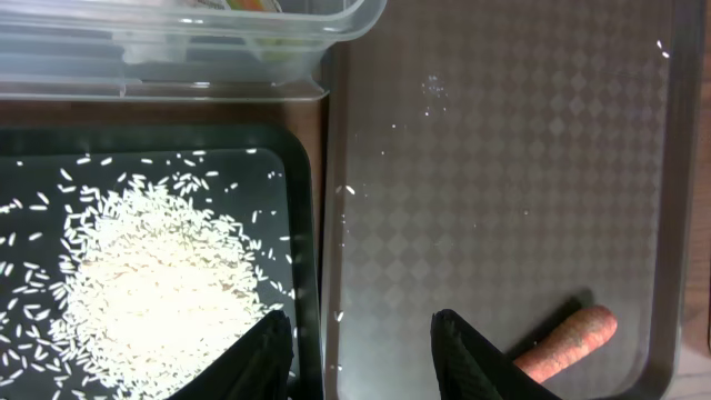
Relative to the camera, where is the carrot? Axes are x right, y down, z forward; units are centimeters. [16.2, 9.5, 25.7]
